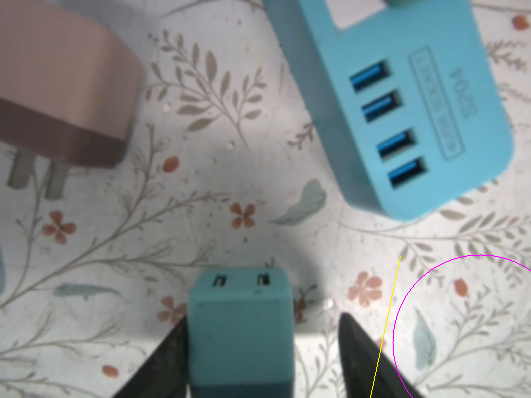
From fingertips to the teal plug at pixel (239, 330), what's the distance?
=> 1.9 cm
